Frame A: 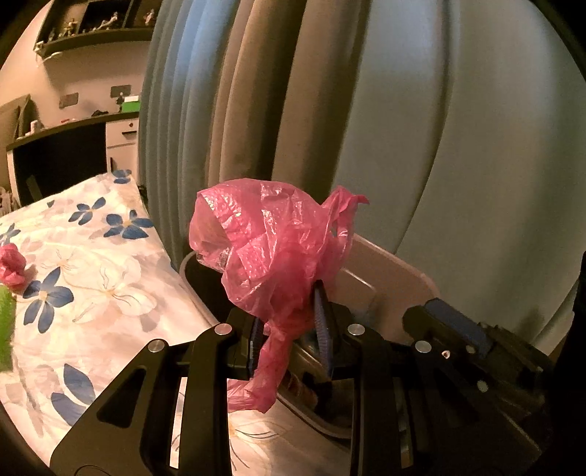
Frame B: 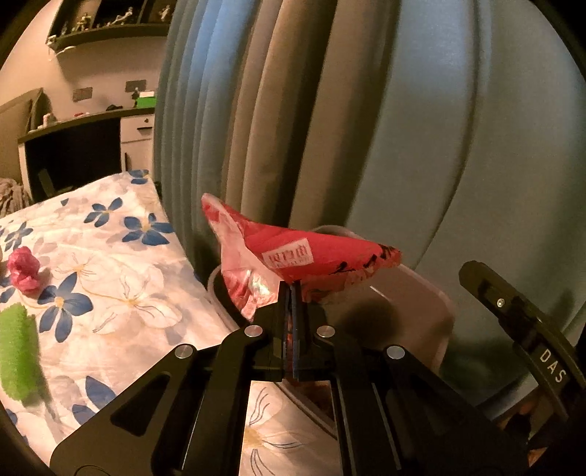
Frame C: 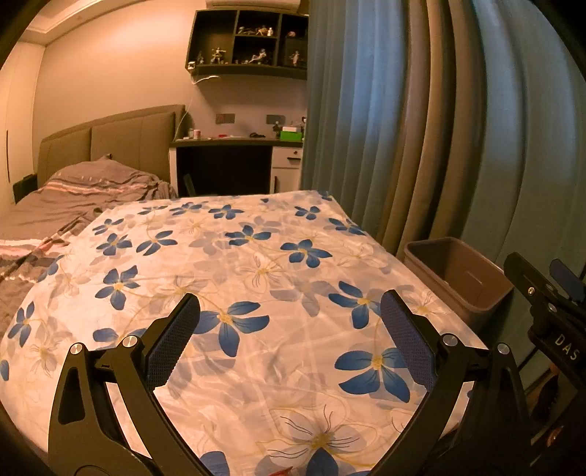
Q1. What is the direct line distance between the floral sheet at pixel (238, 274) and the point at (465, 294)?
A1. Approximately 56.3 cm

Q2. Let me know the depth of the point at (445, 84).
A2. Approximately 35.5 cm

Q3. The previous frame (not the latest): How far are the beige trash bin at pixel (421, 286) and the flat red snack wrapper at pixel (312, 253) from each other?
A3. Approximately 24.5 cm

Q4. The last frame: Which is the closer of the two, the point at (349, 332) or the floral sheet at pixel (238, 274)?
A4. The point at (349, 332)

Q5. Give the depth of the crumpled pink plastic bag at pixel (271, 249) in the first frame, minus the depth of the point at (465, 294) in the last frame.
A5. -34.8 cm

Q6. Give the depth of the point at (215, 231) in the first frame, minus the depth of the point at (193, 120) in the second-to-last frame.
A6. -42.8 cm

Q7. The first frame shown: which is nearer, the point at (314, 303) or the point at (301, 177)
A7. The point at (314, 303)

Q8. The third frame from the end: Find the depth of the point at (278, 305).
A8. Approximately 9.7 cm

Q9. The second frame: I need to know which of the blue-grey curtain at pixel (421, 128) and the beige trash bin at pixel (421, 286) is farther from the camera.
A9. The beige trash bin

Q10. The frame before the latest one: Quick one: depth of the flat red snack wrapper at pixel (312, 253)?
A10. Approximately 10.4 cm

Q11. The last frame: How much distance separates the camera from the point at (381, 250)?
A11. Approximately 47.7 cm

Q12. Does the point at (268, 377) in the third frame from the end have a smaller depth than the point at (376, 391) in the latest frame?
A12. Yes

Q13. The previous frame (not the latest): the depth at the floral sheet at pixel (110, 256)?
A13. Approximately 24.0 cm

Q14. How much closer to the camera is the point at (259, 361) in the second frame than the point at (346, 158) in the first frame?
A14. 23.2 cm

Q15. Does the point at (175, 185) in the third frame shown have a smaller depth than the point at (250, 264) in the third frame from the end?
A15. No

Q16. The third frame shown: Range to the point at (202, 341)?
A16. Approximately 23.4 cm

